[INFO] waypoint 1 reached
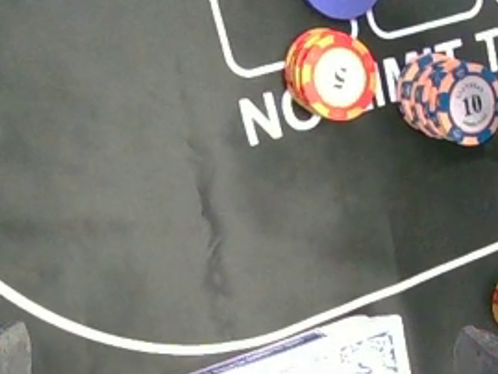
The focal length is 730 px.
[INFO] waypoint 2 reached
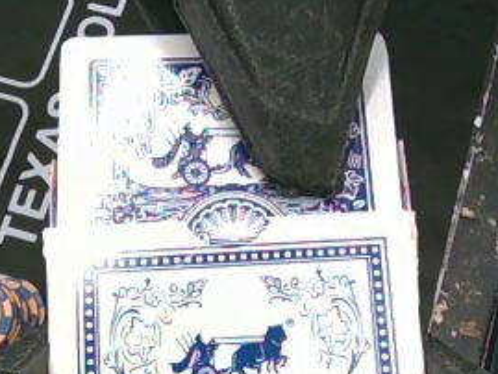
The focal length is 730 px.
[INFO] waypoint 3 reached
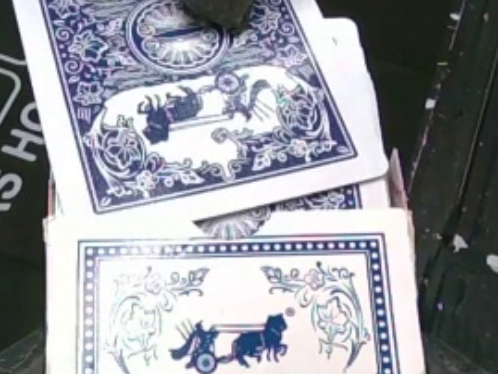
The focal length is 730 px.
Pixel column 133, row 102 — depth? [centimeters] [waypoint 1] 32.7 cm.
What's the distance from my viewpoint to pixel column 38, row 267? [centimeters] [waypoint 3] 42.2 cm.
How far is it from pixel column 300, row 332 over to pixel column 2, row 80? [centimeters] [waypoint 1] 18.3 cm.
